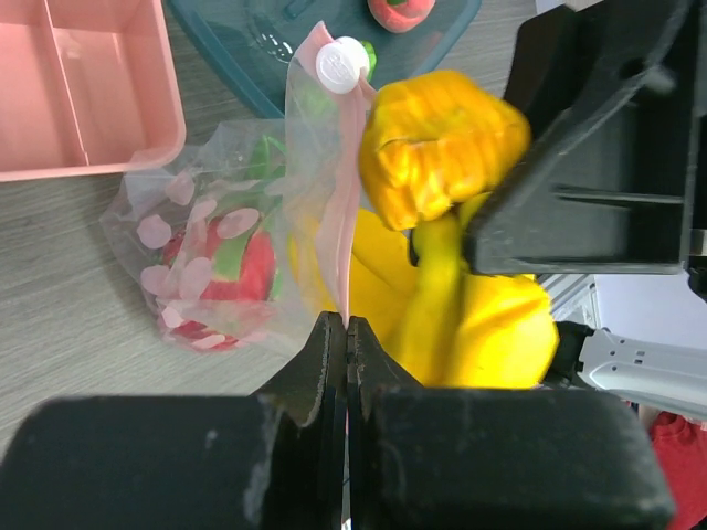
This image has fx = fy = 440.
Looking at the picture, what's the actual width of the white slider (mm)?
18 millimetres
